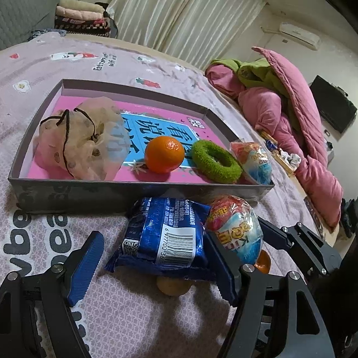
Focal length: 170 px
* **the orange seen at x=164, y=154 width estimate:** 39 millimeters
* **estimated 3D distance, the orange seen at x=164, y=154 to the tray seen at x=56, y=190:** 95 millimeters
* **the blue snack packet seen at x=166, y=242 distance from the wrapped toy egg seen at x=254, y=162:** 177 millimeters
